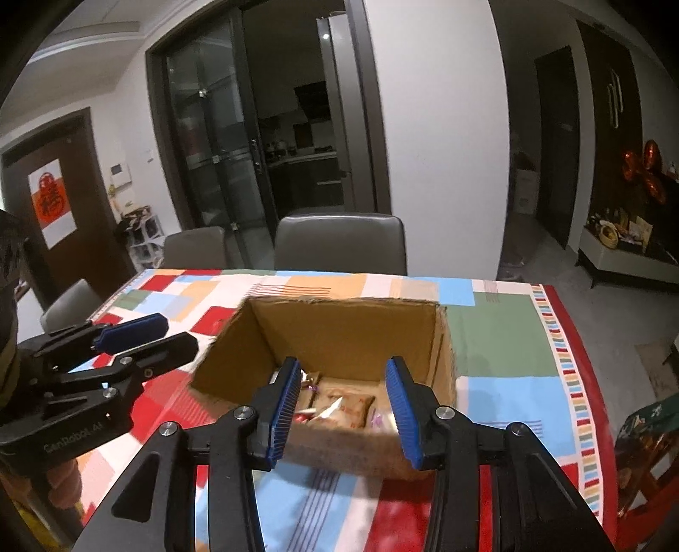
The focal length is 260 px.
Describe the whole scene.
Black gripper jaws with blue pads reach toward an open cardboard box holding a few small packaged items, on a table with a multicolored patchwork cloth. Another similar gripper is at the left, and dark chairs stand around the table. Behind them are a glass sliding door to a dim kitchen, a brown door with a red and white poster, and a hallway area with a low cabinet.

Compare the depth of the point @ (345,405) and the spot at pixel (200,367); which is closer to the camera?
the spot at pixel (200,367)

Which is farther out, the spot at pixel (347,483) or the spot at pixel (202,274)?
the spot at pixel (202,274)

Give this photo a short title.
Grippers at an Open Box

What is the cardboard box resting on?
A table with a colorful patchwork tablecloth

